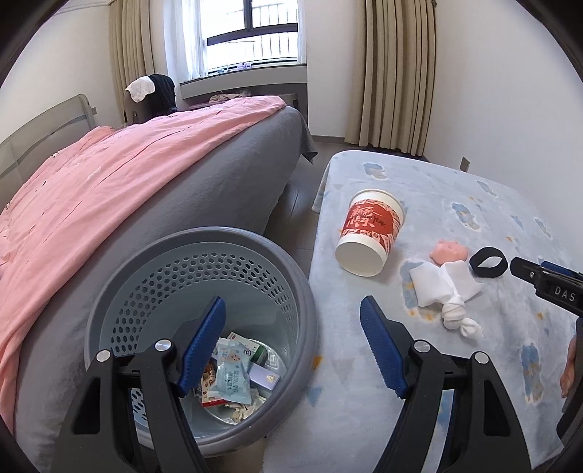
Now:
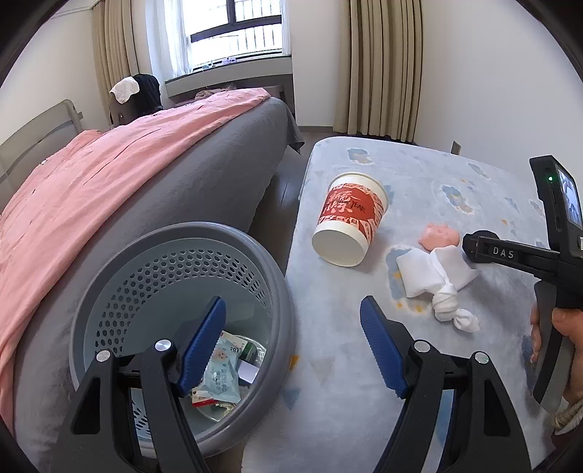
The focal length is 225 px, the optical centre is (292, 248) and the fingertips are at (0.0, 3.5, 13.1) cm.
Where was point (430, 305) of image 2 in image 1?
[440, 314]
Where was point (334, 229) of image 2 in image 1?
[358, 242]
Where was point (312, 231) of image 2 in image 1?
[334, 242]
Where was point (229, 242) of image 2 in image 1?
[253, 248]
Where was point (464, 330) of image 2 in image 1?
[469, 337]
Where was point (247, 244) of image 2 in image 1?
[272, 250]
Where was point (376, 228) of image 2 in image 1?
[393, 242]
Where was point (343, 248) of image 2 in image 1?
[364, 259]
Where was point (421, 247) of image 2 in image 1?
[432, 261]
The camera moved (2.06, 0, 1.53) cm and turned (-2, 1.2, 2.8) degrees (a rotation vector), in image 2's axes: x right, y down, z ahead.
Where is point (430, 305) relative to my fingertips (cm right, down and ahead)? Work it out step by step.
In image 1: (440, 314)
Lens distortion: too large to triangulate
Estimated depth ~ 18.5 cm
Right of the camera ~ 13.5 cm
Down from the camera ~ 5.6 cm
Offset = (right, down, depth) - fingertips = (13.5, 5.6, 18.5) - (0.0, 3.5, 13.1) = (13.5, 2.1, 5.4) cm
Between the fingers? no
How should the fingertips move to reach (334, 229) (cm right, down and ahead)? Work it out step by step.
In image 1: (358, 242)
Lens distortion: too large to triangulate
Estimated depth ~ 19.2 cm
Right of the camera = (x - centre x) * depth / focal length = (334 - 292) * 19.2 / 225 = 3.6 cm
Down from the camera = (y - centre y) * depth / focal length = (229 - 248) * 19.2 / 225 = -1.6 cm
Offset = (right, down, depth) - fingertips = (3.6, -1.6, 19.2) - (0.0, 3.5, 13.1) = (3.6, -5.1, 6.1) cm
Between the fingers? no
